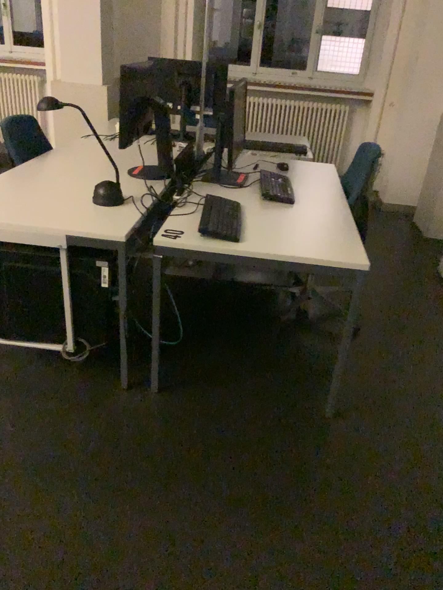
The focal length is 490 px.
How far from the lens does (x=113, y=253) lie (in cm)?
192

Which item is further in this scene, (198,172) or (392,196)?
(392,196)

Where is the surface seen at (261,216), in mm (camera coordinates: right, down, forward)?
(179, -320, 2180)

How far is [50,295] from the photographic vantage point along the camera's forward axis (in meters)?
2.04

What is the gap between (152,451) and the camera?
1.86 metres

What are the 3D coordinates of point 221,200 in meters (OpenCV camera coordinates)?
(0.00, -0.40, 2.22)

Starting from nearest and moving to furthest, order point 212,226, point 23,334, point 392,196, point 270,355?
point 212,226 < point 23,334 < point 270,355 < point 392,196

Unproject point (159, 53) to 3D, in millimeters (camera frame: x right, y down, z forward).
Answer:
(-594, -2281, 4738)

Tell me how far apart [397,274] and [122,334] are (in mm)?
2276

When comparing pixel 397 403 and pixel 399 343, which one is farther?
pixel 399 343

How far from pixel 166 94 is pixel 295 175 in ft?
3.83

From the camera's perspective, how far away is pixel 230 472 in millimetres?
1802

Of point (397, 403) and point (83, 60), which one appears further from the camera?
point (83, 60)

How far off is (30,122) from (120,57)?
7.65 ft

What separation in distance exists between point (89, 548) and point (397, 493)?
42.3 inches

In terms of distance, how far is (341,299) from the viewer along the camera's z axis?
288 cm

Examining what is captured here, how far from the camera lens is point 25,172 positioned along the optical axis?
252cm

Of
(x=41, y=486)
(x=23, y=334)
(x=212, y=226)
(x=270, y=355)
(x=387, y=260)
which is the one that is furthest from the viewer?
(x=387, y=260)

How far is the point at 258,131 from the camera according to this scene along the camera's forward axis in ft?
15.1

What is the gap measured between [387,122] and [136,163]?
291 centimetres

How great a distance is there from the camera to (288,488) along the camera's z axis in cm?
175

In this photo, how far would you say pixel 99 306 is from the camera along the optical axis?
2.07m

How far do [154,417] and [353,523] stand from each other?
86 cm
